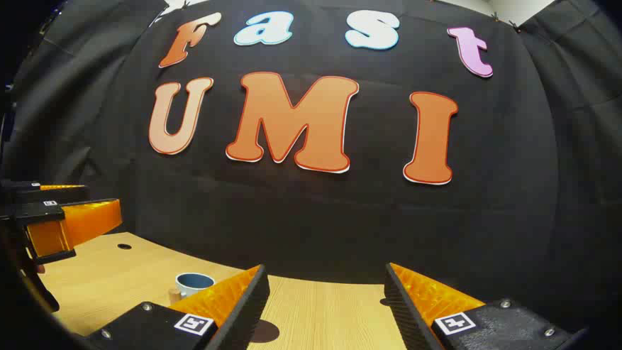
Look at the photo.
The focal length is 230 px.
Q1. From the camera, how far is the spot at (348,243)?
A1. Around 22.0 inches.

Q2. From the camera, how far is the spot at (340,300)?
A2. Around 19.5 inches.

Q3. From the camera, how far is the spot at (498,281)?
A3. Around 18.9 inches.

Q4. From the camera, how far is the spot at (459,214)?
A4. Around 19.9 inches.

